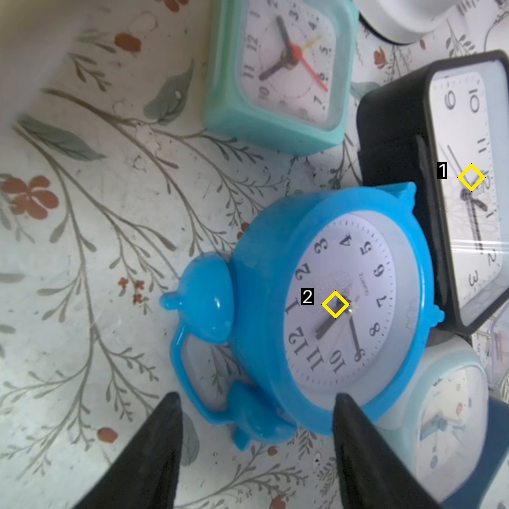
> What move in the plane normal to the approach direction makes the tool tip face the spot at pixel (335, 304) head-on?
right by 0.036 meters, up by 0.005 meters
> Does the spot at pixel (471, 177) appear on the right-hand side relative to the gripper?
yes
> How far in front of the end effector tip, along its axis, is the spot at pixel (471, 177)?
0.123 meters
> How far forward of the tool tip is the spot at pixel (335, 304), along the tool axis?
0.048 meters
